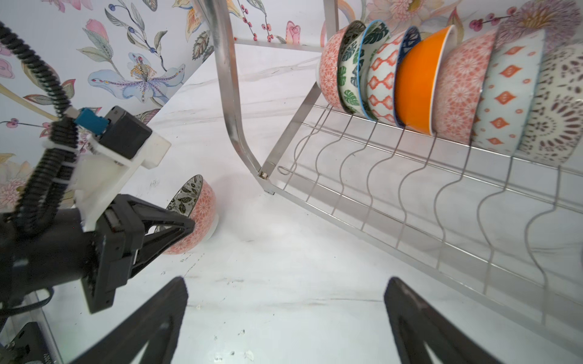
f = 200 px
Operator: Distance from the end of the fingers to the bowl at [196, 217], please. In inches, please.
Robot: about 8.2 inches
